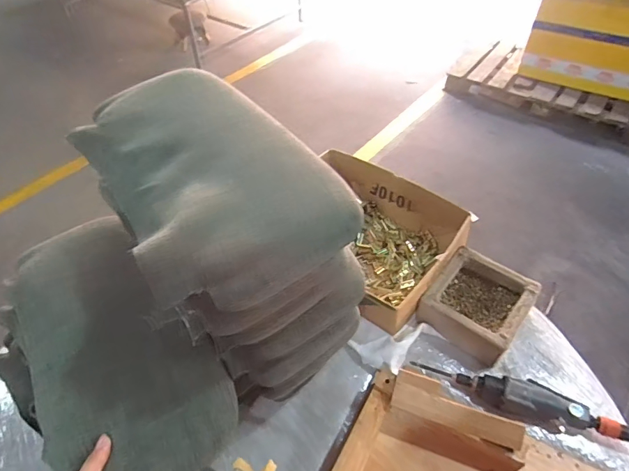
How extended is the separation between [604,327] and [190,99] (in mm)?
1728

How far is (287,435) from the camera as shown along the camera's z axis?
27.76 inches

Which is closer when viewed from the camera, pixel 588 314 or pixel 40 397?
pixel 40 397

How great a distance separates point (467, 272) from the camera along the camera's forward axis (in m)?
0.860

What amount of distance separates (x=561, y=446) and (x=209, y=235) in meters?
0.649

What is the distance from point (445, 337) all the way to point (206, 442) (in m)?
0.466

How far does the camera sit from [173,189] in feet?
1.631

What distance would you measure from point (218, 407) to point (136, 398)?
0.107 m

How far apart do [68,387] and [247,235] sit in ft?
1.122

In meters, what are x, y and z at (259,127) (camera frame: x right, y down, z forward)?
(-0.073, -0.145, 0.568)

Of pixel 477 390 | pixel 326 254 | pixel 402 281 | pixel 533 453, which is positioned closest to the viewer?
pixel 326 254

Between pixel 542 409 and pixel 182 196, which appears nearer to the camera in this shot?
pixel 182 196

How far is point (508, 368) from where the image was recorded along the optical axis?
0.762 metres

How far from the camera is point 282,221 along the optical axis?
1.430 ft

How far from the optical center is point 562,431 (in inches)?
26.52

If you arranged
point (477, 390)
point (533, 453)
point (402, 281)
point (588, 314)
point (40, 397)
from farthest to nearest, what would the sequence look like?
point (588, 314)
point (402, 281)
point (477, 390)
point (533, 453)
point (40, 397)

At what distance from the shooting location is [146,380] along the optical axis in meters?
0.547

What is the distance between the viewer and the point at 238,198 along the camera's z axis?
1.529ft

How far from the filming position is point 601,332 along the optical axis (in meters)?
1.602

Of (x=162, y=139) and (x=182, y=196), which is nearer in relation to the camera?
(x=182, y=196)

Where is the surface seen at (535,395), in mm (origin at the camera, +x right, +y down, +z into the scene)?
(358, 260, 688)

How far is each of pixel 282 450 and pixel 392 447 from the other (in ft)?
0.585

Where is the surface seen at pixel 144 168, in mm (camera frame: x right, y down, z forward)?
(-216, -86, 539)
